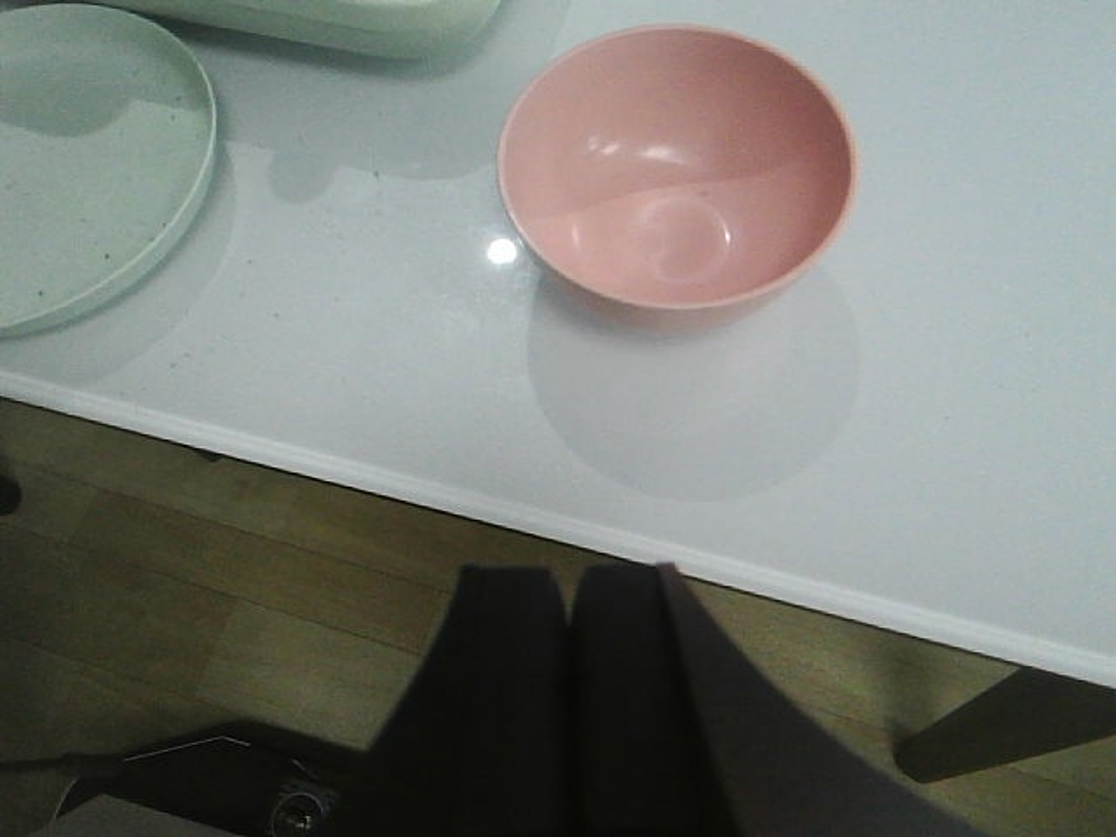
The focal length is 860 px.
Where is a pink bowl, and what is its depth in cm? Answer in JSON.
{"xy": [675, 161], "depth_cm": 38.5}
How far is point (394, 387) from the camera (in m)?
0.356
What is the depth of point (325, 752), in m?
1.007
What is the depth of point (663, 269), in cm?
37.2
